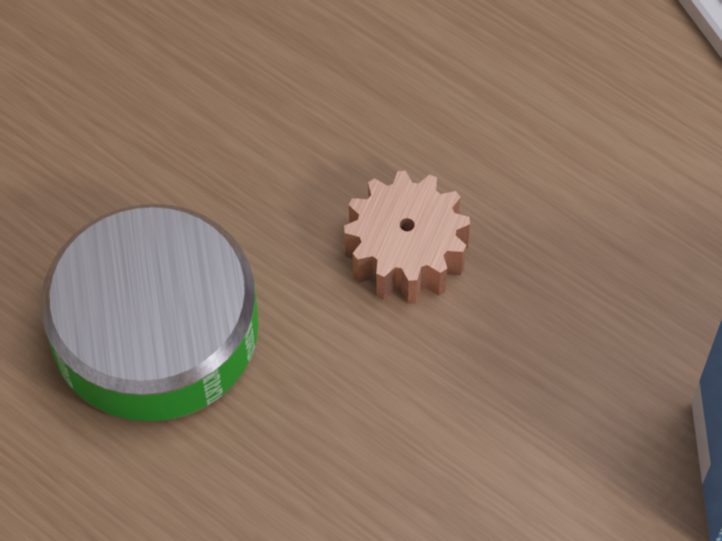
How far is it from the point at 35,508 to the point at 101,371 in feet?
0.20

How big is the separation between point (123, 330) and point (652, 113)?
254 mm

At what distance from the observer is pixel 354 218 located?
0.79 m

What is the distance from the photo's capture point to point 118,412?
2.487 ft

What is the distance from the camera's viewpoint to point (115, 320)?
2.456ft

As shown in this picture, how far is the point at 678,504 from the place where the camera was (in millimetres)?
749

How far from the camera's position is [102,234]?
0.77 meters

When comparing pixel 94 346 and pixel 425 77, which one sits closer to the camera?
pixel 94 346

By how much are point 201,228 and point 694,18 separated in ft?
0.82

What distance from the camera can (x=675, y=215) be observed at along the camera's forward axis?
810mm

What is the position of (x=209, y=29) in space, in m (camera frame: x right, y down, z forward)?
(-0.068, -0.108, 0.856)

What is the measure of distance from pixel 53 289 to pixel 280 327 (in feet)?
0.31

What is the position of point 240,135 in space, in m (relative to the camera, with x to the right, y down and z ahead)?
(-0.052, -0.059, 0.830)

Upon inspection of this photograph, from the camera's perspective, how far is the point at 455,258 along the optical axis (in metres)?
0.78

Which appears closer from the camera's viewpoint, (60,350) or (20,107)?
(60,350)

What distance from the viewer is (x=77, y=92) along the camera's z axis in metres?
0.84

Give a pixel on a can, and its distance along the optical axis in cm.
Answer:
[151,312], 75.0 cm
